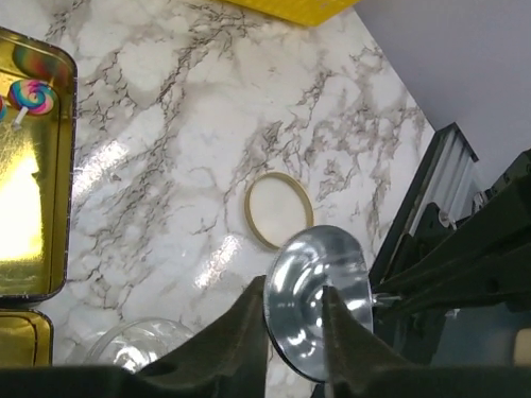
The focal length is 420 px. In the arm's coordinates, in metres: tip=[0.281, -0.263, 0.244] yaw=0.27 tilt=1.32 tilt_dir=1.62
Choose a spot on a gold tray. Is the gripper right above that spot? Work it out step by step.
Gold tray: at (24, 165)
Spot straight below the gripper: (121, 343)
Error right in the image ≈ -0.082 m
Error up in the image ≈ 0.119 m
Image right, in the arm's axes = (cos(yaw), sin(yaw)) = (cos(0.27), sin(0.27)) = (0.964, 0.267)
Image up, in the arm's axes = (-sin(yaw), cos(yaw)) = (-0.267, 0.964)
Move = error right · image right + error up · image up = -0.082 · (0.964, 0.267) + 0.119 · (-0.267, 0.964) = (-0.111, 0.093) m
New position = tip + move = (0.281, -0.263) + (-0.111, 0.093) = (0.170, -0.170) m
Length of the move = √((-0.111)² + 0.093²) = 0.145 m
Lined up (within 0.02 m)? 0.145 ≥ 0.02, so no
